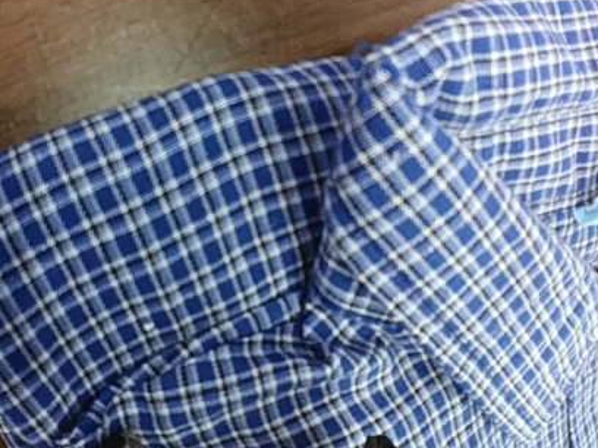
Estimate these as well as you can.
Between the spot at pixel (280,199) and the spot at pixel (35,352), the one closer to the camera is the spot at pixel (35,352).
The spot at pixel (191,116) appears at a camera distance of 0.093m.
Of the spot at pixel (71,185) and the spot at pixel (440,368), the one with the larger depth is the spot at pixel (440,368).
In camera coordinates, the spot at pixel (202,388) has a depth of 0.097m.
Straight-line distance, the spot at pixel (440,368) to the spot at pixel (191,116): 0.085m.
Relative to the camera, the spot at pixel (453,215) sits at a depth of 0.101m.
